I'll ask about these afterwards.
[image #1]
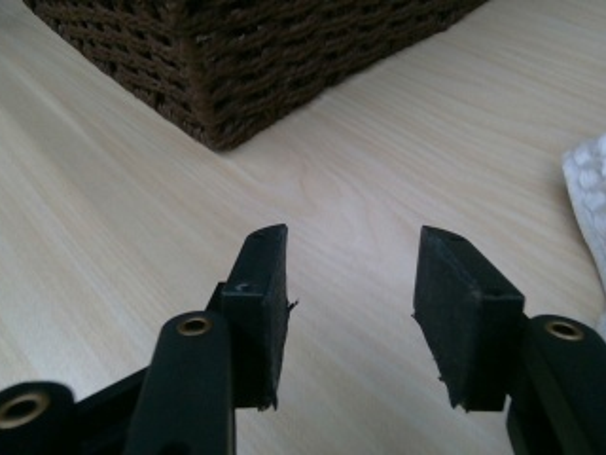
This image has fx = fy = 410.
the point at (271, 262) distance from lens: 8 centimetres
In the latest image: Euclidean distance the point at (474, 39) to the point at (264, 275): 28 centimetres
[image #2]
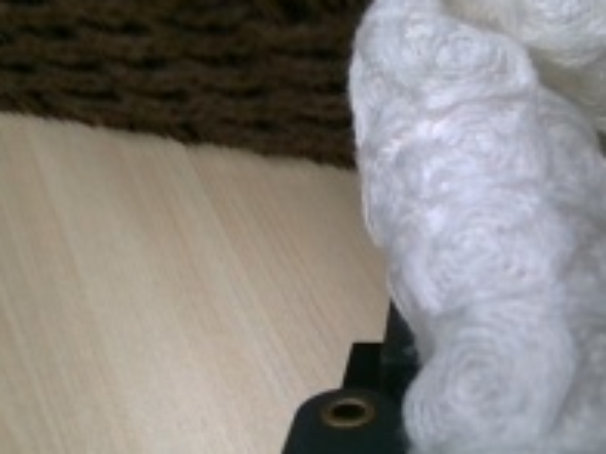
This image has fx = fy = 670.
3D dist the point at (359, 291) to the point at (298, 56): 6 centimetres
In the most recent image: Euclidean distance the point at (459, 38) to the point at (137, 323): 13 centimetres
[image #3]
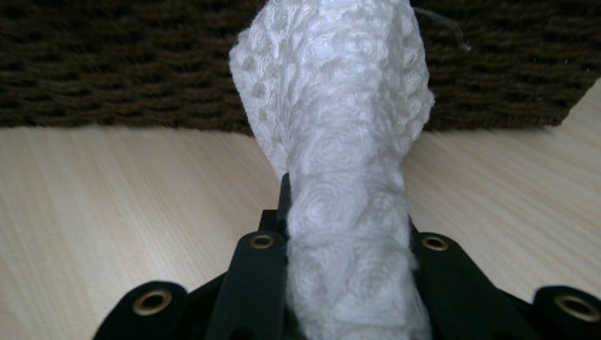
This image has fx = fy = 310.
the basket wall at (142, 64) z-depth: 16 centimetres
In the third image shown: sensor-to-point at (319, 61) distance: 8 centimetres
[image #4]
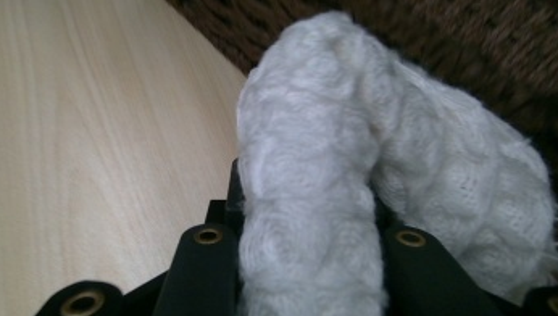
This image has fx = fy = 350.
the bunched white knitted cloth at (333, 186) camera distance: 7 centimetres
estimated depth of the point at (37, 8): 18 centimetres
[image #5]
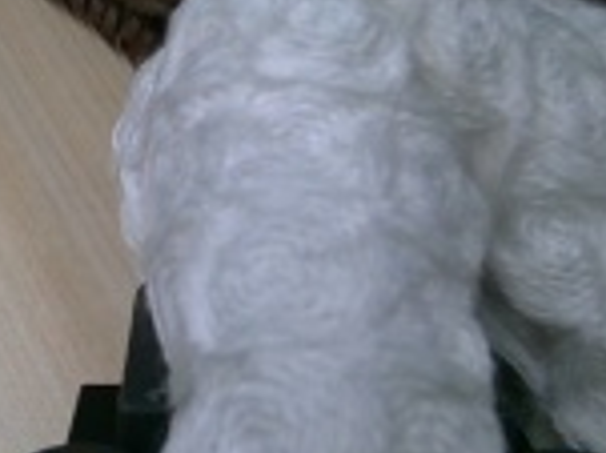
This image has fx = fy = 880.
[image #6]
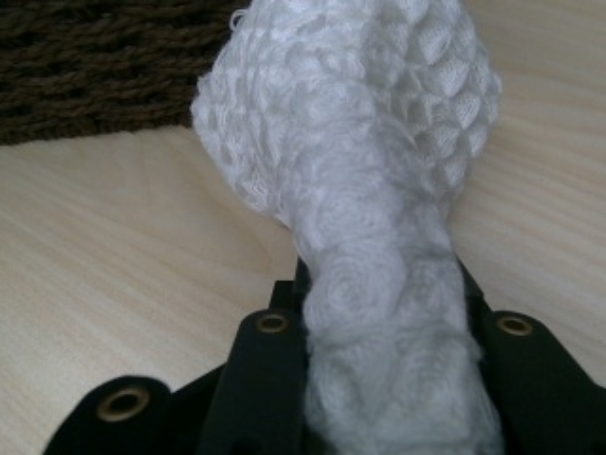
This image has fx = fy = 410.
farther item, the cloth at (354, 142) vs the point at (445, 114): the point at (445, 114)
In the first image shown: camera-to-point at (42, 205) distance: 21 centimetres
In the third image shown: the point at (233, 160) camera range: 19 centimetres
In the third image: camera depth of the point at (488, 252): 15 centimetres
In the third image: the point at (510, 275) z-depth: 15 centimetres
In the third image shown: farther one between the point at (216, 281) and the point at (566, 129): the point at (566, 129)
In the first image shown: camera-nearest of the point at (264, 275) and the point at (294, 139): the point at (264, 275)
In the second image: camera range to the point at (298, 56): 15 centimetres
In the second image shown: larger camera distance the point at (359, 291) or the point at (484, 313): the point at (359, 291)
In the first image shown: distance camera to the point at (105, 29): 23 centimetres
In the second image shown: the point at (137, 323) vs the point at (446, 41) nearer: the point at (446, 41)
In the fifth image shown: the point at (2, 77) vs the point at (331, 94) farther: the point at (2, 77)
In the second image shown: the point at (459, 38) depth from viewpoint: 8 centimetres
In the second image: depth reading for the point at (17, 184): 23 centimetres
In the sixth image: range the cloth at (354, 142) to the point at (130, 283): 11 centimetres
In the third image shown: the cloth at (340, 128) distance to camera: 8 centimetres
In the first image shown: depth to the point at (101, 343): 16 centimetres
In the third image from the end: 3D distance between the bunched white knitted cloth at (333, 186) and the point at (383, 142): 2 centimetres
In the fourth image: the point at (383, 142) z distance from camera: 8 centimetres
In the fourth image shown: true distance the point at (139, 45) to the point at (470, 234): 16 centimetres
